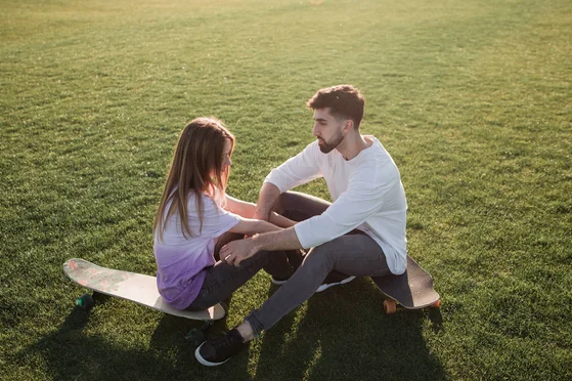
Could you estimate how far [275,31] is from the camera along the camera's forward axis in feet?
62.1

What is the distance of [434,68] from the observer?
12.9 meters

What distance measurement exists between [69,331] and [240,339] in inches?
67.0

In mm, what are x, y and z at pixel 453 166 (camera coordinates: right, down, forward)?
(2821, -404, 6998)

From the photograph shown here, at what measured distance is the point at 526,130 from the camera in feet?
27.1

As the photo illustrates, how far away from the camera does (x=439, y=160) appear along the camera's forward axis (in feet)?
23.8

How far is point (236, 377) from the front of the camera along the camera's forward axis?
3.53 meters

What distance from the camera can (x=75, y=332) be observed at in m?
3.92

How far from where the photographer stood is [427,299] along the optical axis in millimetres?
3998

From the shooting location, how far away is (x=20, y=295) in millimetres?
4305

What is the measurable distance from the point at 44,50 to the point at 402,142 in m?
13.1

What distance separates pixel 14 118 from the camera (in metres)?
8.79

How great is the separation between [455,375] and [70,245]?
4.48 metres

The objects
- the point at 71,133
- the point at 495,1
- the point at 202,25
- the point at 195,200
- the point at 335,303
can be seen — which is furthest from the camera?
the point at 495,1

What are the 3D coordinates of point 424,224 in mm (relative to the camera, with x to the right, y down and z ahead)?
(1843, 458, 5550)

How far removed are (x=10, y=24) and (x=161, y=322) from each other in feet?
66.6

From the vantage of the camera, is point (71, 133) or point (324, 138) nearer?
point (324, 138)

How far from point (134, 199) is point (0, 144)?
351 centimetres

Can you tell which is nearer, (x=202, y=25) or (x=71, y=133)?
(x=71, y=133)

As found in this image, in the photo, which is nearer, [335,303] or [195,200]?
[195,200]

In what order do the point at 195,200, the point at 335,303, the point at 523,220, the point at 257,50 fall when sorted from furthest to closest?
the point at 257,50
the point at 523,220
the point at 335,303
the point at 195,200

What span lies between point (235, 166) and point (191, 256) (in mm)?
3471

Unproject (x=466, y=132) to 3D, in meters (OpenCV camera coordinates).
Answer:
(3.60, -1.16, 8.32)
